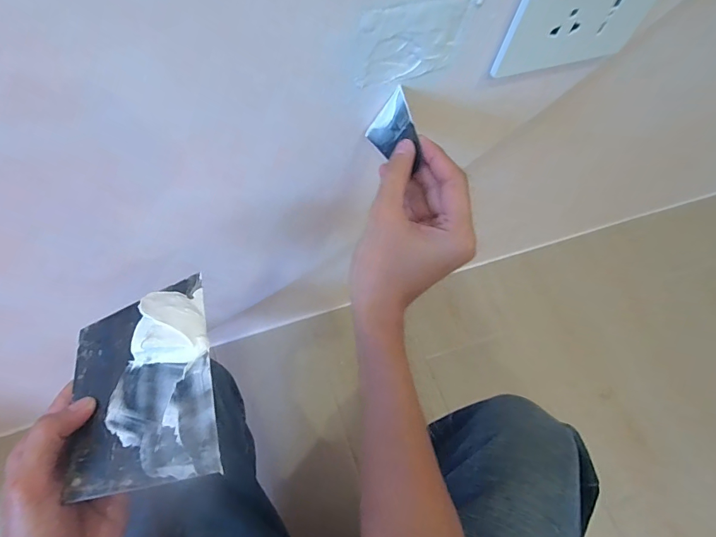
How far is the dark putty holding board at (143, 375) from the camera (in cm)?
26.6
